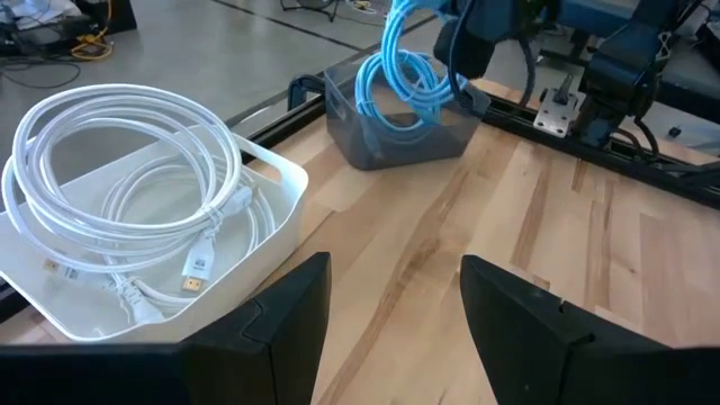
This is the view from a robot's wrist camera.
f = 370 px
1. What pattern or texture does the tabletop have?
Wood grain in light and darker strips
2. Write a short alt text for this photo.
Coiled white and blue cables in bins on a wooden table, seen past black gripper fingers.
3. Estimate the distance from the camera to the grey bin at (393, 118). Report lengths in millimeters.
452 millimetres.
4. What's the depth to point (30, 59)? Report lengths in millimeters.
2568 millimetres.
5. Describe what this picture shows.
A wooden tabletop holds a white bin with a coiled white cable and a grey bin with a coiled blue cable, with black robotic equipment at the upper right and two black gripper fingers in the foreground.
